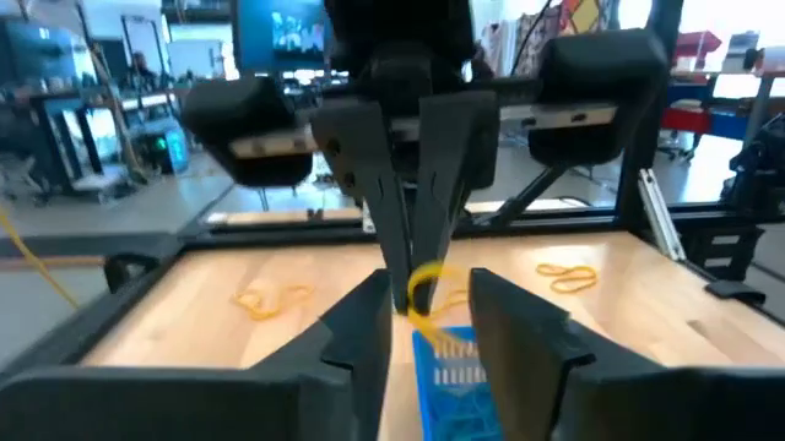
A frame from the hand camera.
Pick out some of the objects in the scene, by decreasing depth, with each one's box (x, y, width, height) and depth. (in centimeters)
1. computer monitor: [233, 0, 99, 71]; 115.0 cm
2. blue plastic basket: [413, 327, 90, 114]; 32.2 cm

